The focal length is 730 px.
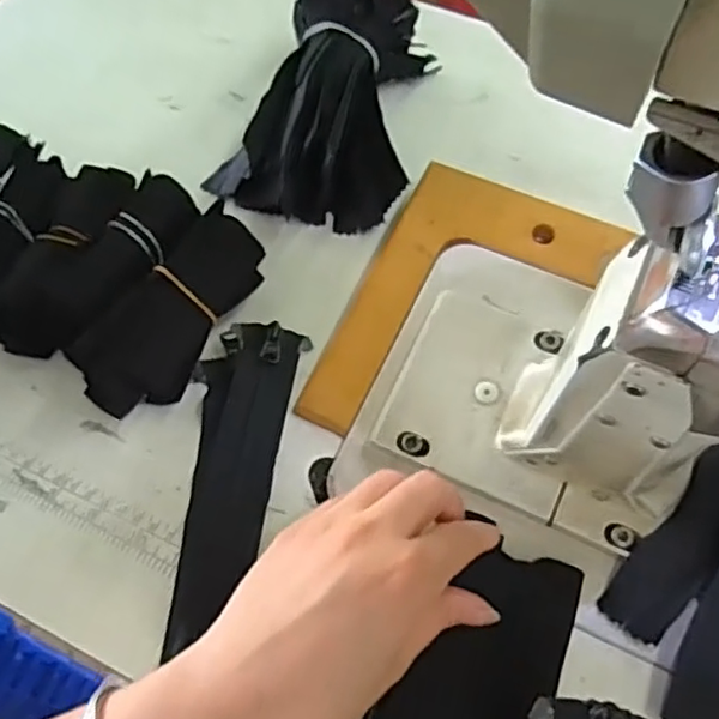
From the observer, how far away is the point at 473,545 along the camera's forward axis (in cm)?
32.0

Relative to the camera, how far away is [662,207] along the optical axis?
0.20m

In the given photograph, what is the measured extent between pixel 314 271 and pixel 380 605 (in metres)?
0.25

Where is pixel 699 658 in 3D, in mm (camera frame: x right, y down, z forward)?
(155, 136, 332)

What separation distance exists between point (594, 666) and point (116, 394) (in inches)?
11.01

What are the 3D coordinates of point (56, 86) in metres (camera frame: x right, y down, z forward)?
(-0.234, -0.210, 0.562)

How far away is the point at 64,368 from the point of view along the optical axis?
1.410ft

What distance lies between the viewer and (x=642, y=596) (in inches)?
13.60

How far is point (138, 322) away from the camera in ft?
1.35

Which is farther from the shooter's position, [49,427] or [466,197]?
[466,197]

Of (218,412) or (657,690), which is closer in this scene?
(657,690)

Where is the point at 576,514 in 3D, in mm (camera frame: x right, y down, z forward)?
(110, 78, 367)

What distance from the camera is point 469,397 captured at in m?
0.40

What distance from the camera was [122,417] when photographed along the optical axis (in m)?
0.41

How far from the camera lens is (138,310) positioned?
413 millimetres

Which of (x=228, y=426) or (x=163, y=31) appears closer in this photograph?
(x=228, y=426)

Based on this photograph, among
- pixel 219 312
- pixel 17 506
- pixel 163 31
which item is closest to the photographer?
pixel 17 506

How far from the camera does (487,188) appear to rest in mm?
465

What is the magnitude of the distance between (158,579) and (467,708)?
0.16m

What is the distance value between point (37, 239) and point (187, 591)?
9.41 inches

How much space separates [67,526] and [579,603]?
26.5 centimetres

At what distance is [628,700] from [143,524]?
0.831 feet

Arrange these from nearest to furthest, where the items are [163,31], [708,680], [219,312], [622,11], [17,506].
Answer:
[622,11]
[708,680]
[17,506]
[219,312]
[163,31]
